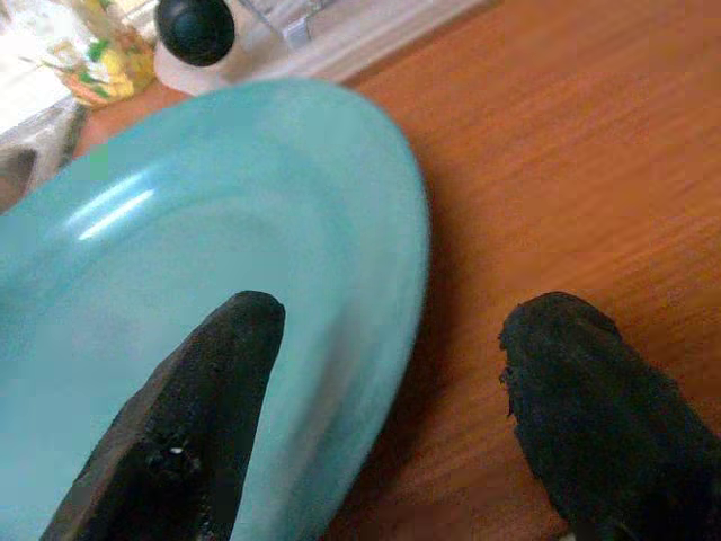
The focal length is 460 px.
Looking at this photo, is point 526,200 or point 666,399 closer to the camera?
point 666,399

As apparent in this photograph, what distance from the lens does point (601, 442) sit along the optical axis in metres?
0.068

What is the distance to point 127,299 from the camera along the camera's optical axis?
0.189 m

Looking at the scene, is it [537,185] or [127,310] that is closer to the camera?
[537,185]

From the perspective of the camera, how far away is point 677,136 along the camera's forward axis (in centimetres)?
13.8

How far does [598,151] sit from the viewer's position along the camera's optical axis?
0.147 m

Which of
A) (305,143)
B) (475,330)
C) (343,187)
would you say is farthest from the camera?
(305,143)

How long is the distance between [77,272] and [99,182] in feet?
0.150

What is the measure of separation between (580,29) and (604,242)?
0.116 meters

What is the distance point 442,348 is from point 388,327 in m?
0.028

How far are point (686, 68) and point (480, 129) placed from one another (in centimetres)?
7.0

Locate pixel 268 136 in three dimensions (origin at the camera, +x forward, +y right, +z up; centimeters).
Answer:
(18.4, -3.6, 5.3)

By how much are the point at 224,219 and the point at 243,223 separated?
0.043 ft

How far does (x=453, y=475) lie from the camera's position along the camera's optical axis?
0.103 metres

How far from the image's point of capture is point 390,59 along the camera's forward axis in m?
0.235

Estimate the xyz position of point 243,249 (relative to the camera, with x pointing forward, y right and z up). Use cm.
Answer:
(17.3, -4.3, 0.7)

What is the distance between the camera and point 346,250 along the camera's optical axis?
134 millimetres

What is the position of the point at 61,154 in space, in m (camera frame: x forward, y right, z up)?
(0.373, -0.244, 0.093)

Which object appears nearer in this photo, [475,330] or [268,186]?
[475,330]

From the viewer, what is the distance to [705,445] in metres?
0.059

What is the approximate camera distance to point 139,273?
196mm

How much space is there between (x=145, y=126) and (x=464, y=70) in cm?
15.5

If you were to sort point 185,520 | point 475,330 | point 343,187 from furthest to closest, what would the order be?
point 343,187, point 475,330, point 185,520
